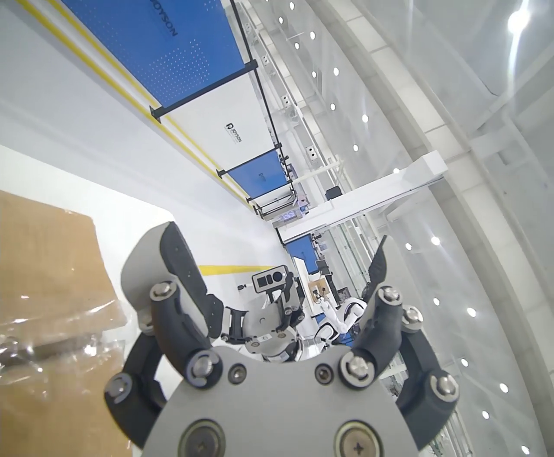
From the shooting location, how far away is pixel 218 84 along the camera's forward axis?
6.594 ft

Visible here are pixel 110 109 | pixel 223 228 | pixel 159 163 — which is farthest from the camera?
pixel 223 228

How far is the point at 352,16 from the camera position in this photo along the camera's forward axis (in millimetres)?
6599

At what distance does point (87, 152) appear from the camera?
3.765 feet

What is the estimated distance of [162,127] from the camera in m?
2.150

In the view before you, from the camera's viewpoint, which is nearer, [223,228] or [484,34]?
[223,228]

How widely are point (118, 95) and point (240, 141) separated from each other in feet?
4.923

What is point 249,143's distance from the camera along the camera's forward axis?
301.8 centimetres

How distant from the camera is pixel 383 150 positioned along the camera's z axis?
722.8cm

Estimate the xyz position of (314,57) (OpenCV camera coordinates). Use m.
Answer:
(1.257, -6.647, 7.772)

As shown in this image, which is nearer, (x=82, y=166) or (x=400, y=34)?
(x=82, y=166)

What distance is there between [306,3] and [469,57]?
6404 millimetres

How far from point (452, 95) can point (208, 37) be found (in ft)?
23.238

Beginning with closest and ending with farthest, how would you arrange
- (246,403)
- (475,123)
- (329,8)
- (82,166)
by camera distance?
1. (246,403)
2. (82,166)
3. (475,123)
4. (329,8)

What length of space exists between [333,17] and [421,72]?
3.874 m

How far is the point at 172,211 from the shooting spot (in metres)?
1.790

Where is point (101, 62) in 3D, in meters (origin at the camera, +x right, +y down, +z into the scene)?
(-1.405, -1.284, 1.465)

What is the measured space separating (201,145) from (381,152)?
6.679m

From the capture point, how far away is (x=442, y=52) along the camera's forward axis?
5239 mm

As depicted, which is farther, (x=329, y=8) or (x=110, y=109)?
(x=329, y=8)

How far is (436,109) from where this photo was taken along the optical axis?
598.2cm

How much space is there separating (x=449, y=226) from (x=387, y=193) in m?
2.113

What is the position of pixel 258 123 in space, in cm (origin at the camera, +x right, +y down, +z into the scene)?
(-30.3, -137.7, 269.4)
